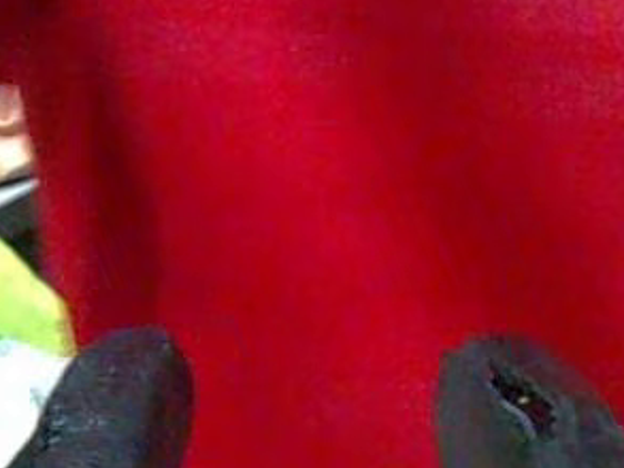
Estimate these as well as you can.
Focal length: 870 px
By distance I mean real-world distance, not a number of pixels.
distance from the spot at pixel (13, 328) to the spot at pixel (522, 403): 13.2 inches.
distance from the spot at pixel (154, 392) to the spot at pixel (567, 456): 1.4 inches.
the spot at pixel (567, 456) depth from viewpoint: 2.7 inches.
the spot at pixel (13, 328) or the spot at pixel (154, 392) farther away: The spot at pixel (13, 328).
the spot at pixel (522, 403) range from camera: 3.0 inches.
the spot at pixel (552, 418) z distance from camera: 2.9 inches.
